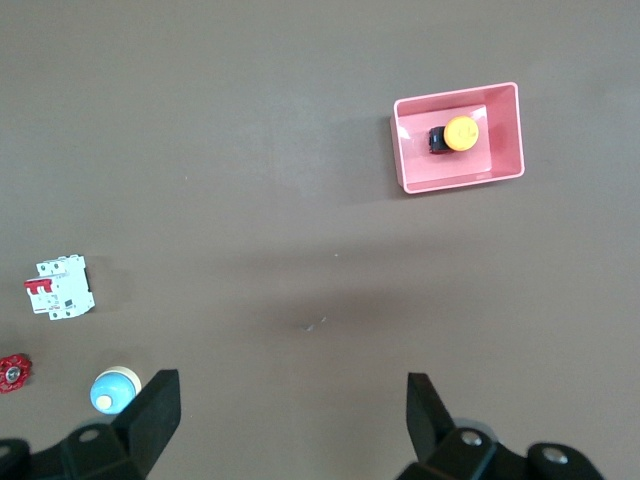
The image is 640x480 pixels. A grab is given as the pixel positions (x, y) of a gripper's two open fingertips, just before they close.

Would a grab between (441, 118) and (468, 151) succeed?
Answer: Yes

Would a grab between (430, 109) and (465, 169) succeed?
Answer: Yes

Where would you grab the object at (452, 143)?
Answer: [[445, 112], [460, 159]]

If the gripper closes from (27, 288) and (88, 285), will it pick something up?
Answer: Yes

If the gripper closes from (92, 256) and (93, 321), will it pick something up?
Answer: No

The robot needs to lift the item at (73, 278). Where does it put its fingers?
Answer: [[45, 257], [65, 320]]

